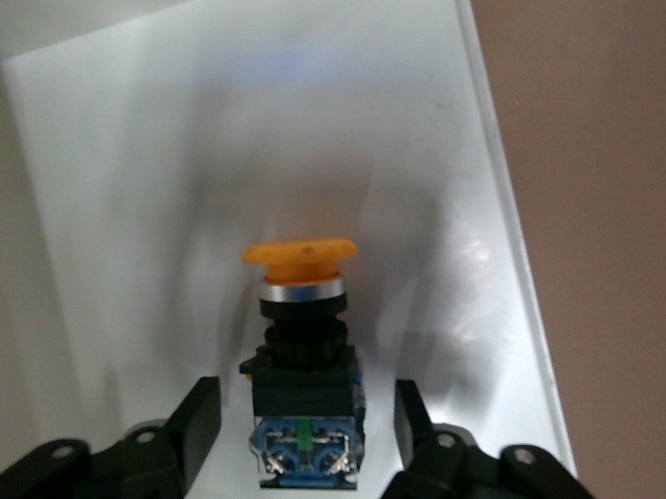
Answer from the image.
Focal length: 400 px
Query: Determine whether the spot at (602, 265) is located at a distance greater than 90 millimetres from the camera.
Result: Yes.
Query: Please report the distance between the lens and the spot at (364, 37).
Result: 150 millimetres.
Query: What is the distance between the camera and the button seen at (302, 266)?
Result: 131 millimetres.
Query: depth of the spot at (642, 324)
Result: 215 millimetres.
Query: What's the range from the camera to the spot at (240, 314)?
Result: 162 millimetres.
Query: How far from the camera would you say the spot at (429, 185) is?
Result: 149 millimetres.
